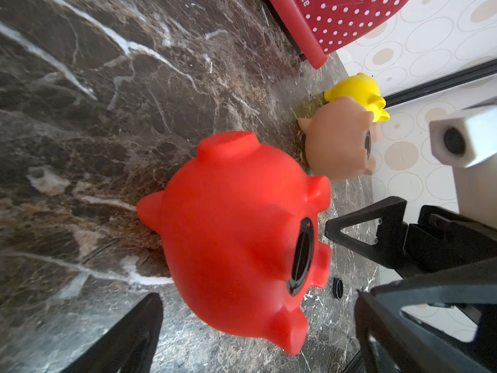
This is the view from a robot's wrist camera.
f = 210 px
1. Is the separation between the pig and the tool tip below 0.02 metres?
no
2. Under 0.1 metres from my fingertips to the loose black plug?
no
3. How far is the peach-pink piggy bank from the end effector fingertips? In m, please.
0.254
